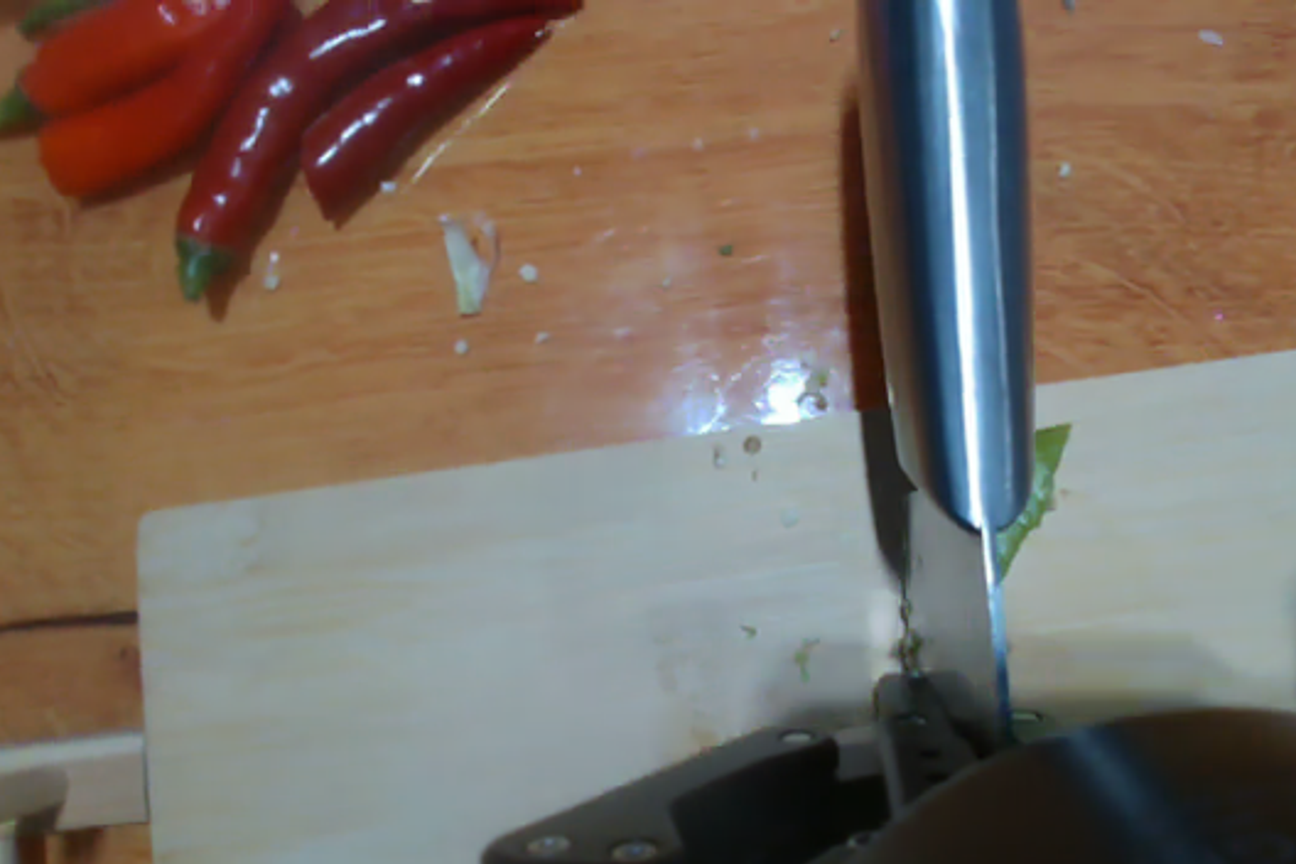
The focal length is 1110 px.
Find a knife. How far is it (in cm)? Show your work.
Location: (943, 89)
Edges: (886, 375), (1030, 368)
Apparent size = sqrt((1030 - 886)^2 + (375 - 368)^2) = 144 px
Real size: about 2.2 cm
Depth = focal length * real size / apparent size = 1110 * 2.2 / 144 = 17.0 cm
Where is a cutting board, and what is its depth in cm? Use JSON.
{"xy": [452, 641], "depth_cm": 23.3}
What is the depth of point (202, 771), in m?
0.233
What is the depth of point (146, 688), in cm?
23.7
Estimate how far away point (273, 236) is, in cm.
26.8
